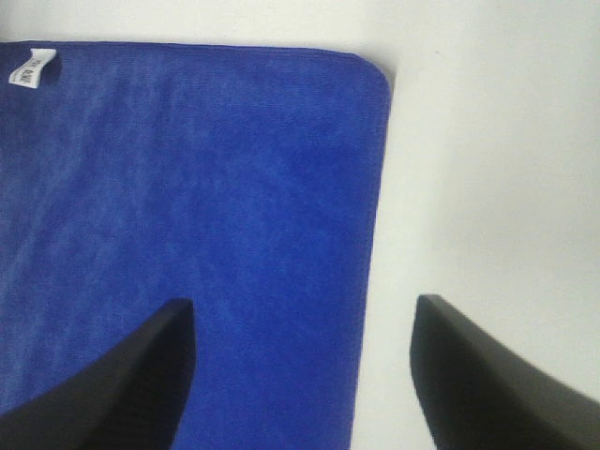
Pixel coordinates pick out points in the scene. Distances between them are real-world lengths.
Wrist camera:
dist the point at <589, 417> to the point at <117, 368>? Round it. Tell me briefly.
That's roughly 7cm.
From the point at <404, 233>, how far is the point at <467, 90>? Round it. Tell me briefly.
My estimate is 9cm.
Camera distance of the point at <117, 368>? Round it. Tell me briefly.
8cm.
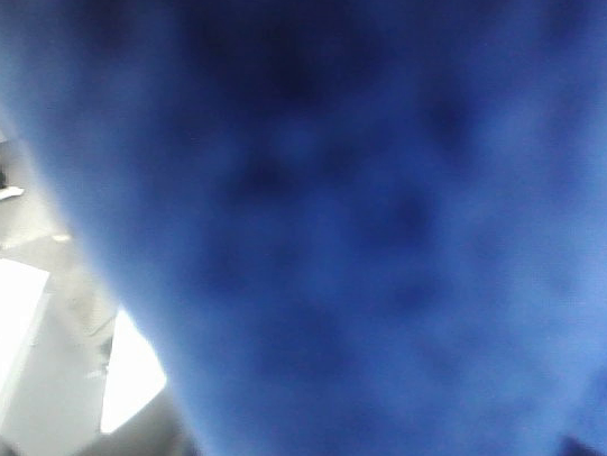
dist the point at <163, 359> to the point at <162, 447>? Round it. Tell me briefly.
That's roughly 1cm.
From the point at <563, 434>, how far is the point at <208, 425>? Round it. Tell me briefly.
My estimate is 5cm.
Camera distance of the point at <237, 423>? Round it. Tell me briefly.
7cm.
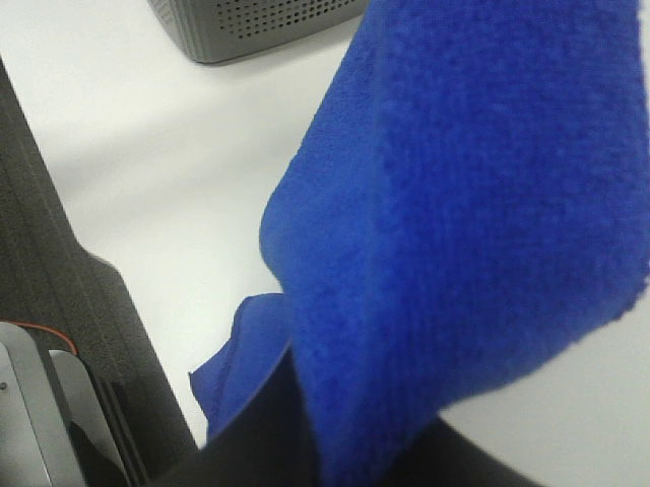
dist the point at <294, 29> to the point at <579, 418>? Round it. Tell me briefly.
That's roughly 51cm.
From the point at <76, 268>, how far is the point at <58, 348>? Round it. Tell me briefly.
My estimate is 18cm.
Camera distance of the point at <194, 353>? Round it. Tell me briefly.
47cm.
